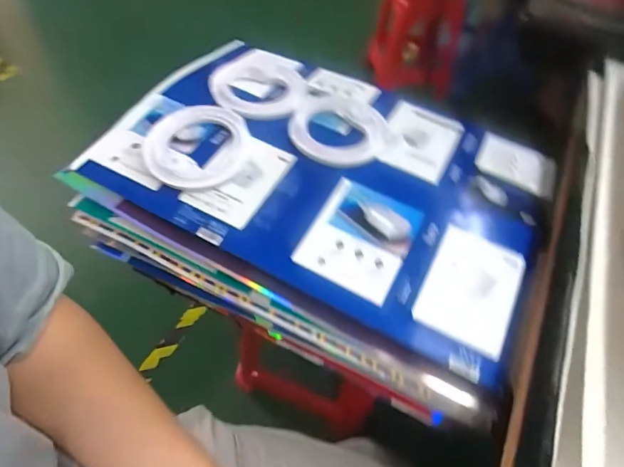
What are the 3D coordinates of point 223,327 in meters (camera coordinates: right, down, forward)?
(-0.251, 0.267, 1.128)

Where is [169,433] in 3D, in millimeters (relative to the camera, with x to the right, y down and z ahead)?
(-118, 166, 331)

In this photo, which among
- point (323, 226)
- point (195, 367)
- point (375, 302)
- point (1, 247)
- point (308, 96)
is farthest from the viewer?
point (195, 367)

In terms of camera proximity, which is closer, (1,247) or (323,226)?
(1,247)

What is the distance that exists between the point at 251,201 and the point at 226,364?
0.762 m

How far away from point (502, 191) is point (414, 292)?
8.16 inches

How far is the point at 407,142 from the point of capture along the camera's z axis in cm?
56.1

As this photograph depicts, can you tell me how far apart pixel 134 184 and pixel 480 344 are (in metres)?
0.436

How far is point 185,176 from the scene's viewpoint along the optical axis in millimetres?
478

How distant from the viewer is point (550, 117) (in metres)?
2.030

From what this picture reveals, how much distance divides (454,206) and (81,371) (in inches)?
17.16

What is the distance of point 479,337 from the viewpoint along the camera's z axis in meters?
0.405

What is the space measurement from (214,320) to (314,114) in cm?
77.1

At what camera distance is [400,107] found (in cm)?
60.9

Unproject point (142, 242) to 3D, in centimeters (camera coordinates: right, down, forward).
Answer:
(-21.1, 1.1, 49.8)

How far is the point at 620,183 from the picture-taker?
385mm

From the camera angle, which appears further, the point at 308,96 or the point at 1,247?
the point at 308,96

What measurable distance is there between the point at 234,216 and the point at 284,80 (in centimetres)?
25.8

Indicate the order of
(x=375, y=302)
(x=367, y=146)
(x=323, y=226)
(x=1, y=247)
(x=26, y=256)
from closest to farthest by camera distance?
(x=1, y=247), (x=26, y=256), (x=375, y=302), (x=323, y=226), (x=367, y=146)

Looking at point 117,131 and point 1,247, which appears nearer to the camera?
point 1,247

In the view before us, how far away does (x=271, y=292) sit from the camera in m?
0.444

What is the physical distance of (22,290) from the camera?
0.948 ft

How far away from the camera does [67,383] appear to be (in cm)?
32.4
